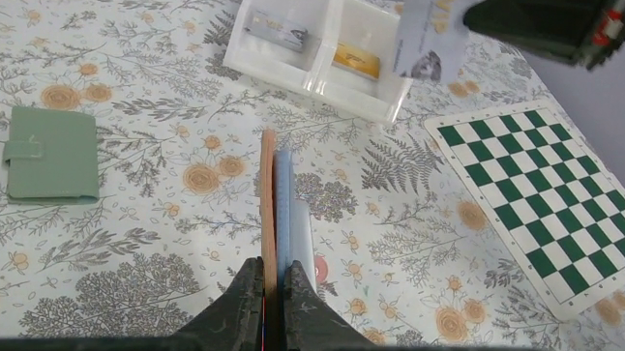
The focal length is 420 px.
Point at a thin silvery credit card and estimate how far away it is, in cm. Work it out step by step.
Pixel: (432, 32)
Endpoints: (400, 19), (467, 34)
Apparent size = √((467 - 400)² + (34 - 19)²) = 69 px
Real size ≈ 5.3 cm
Distance from the camera = focal length × real size / apparent size = 420 × 5.3 / 69 = 32.3 cm
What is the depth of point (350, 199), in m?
0.52
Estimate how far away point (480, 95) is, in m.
0.72
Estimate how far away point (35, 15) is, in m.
0.51
